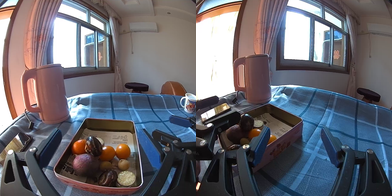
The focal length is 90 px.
The pink kettle seen at 49,95 vs the purple passion fruit seen at 85,165, which is nearer the lens? Answer: the purple passion fruit
Does the spot at 77,176 lie farther from the camera than the spot at 34,130? Answer: no
How far back from the lens is the spot at 51,67? [centimeters] Answer: roughly 29.1 centimeters
